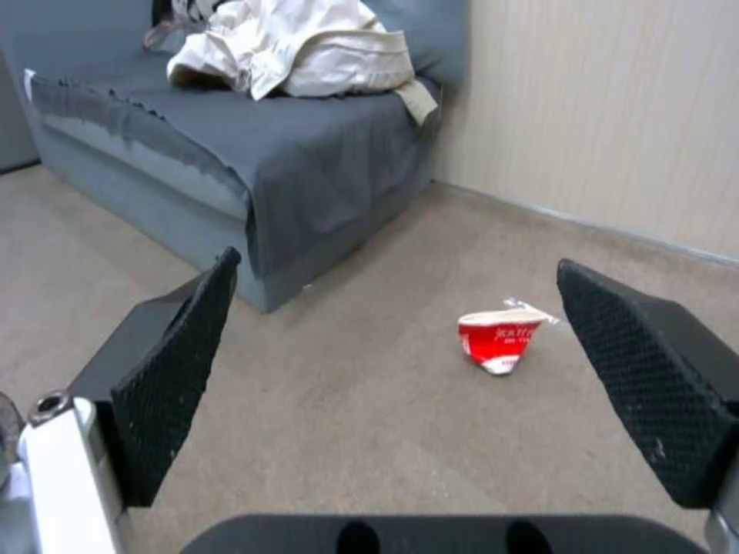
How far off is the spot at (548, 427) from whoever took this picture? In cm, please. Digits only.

60.4

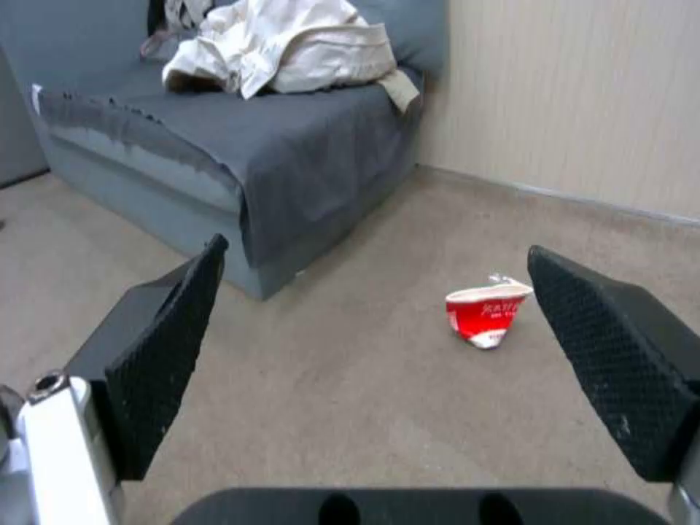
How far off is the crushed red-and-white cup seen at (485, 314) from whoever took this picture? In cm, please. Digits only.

66.5

